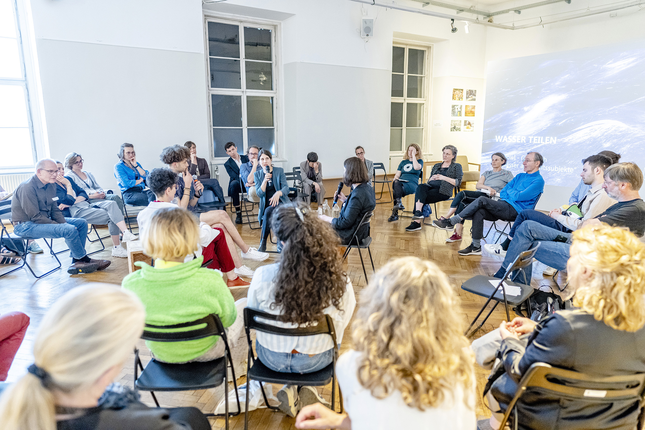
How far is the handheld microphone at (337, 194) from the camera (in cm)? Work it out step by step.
Edge pixels: (342, 181), (332, 206)
Physical size parallel to the image plane ≈ 34.2 cm
Apparent size = √((342 - 332)² + (206 - 181)²) = 27 px
Focal length ≈ 410 px
Distance = focal length · physical size / apparent size = 410 · 34.2 / 27 = 519.3 cm
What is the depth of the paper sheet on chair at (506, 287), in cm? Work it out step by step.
Edge pixels: (488, 281), (520, 293)
Physical size parallel to the image plane ≈ 24.1 cm
Apparent size = √((520 - 488)² + (293 - 281)²) = 34 px
Distance = focal length · physical size / apparent size = 410 · 24.1 / 34 = 290.6 cm
